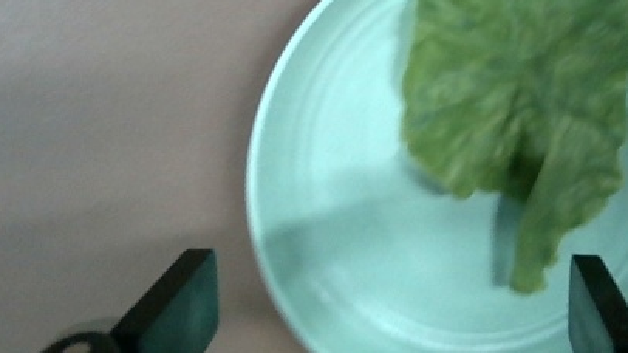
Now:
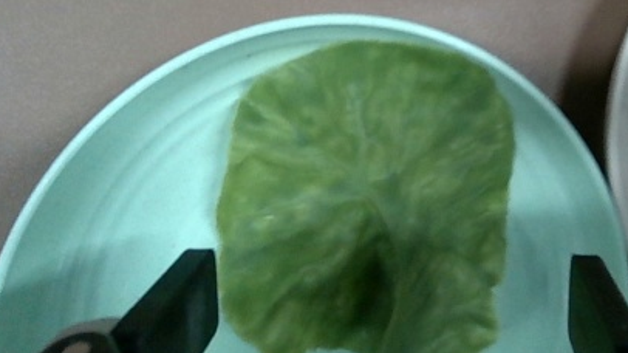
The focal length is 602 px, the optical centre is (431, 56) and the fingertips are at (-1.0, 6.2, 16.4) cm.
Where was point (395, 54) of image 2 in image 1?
out of view
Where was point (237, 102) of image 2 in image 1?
out of view
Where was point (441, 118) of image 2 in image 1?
[578, 8]
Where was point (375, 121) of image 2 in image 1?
[524, 10]
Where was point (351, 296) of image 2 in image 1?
[507, 149]
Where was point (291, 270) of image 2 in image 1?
[460, 128]
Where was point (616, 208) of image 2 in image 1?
out of view
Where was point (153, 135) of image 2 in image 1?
[351, 21]
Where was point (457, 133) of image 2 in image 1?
[591, 21]
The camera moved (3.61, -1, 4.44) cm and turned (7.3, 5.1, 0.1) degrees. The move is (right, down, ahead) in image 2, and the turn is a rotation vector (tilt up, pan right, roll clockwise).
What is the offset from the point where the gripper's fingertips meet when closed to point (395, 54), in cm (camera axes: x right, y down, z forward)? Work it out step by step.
Match in image 1: out of view, so can't triangulate
Estimated depth ≈ 21.0 cm
Right of the camera = (x - centre x) × depth / focal length = (395 - 431) × 21.0 / 602 = -1.3 cm
Down from the camera = (y - centre y) × depth / focal length = (54 - 56) × 21.0 / 602 = -0.1 cm
Offset = (right, down, depth) - fingertips = (-1.3, -0.1, 21.0) - (-1.0, 6.2, 16.4) = (-0.3, -6.3, 4.6) cm
Would closing now pinch that exact spot? no
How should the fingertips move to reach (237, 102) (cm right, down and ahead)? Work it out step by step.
Match in image 1: out of view, so can't triangulate
Estimated depth ≈ 19.8 cm
Right of the camera = (x - centre x) × depth / focal length = (237 - 431) × 19.8 / 602 = -6.4 cm
Down from the camera = (y - centre y) × depth / focal length = (102 - 56) × 19.8 / 602 = 1.5 cm
Offset = (right, down, depth) - fingertips = (-6.4, 1.5, 19.8) - (-1.0, 6.2, 16.4) = (-5.4, -4.7, 3.4) cm
Would closing now pinch that exact spot? no
